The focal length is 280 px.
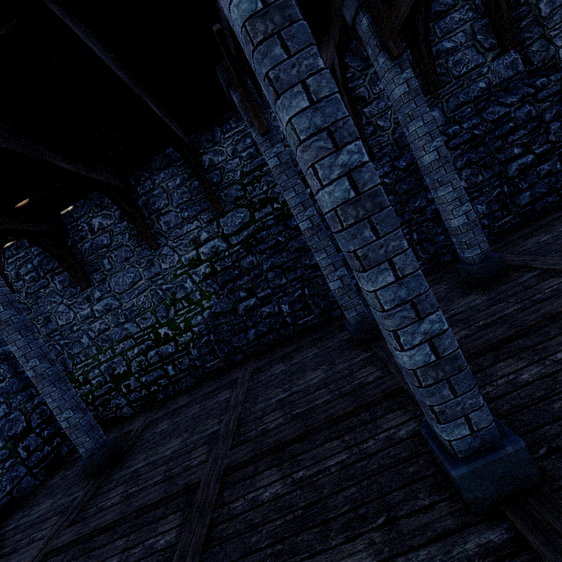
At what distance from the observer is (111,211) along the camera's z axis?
25.1ft

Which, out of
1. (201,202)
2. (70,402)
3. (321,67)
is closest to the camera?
(321,67)

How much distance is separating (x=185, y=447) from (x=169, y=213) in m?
5.62

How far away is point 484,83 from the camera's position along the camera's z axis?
22.6 feet

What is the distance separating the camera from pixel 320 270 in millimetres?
7246

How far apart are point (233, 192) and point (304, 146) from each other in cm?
611

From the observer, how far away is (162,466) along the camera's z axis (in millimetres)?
4766

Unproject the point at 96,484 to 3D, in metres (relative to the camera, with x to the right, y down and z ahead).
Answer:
(-3.50, 3.85, 5.32)

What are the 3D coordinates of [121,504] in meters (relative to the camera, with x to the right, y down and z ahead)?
(-2.42, 3.40, 4.27)

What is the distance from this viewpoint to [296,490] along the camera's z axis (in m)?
2.96

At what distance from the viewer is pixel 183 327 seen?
8.05 metres

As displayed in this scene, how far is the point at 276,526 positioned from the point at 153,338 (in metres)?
6.57

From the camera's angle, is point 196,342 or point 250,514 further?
point 196,342

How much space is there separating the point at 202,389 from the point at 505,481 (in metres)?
6.74

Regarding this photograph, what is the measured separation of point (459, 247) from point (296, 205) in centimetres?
314

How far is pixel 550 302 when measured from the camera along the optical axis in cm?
366

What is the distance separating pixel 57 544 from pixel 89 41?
22.5 feet

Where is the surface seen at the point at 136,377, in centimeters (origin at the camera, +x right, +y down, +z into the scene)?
(-426, 284, 829)

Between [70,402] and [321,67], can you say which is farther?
[70,402]

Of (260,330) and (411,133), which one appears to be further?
(260,330)

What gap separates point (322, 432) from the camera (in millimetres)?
3582

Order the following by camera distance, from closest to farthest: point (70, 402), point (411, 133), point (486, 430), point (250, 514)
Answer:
1. point (486, 430)
2. point (250, 514)
3. point (411, 133)
4. point (70, 402)

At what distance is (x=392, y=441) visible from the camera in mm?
2934
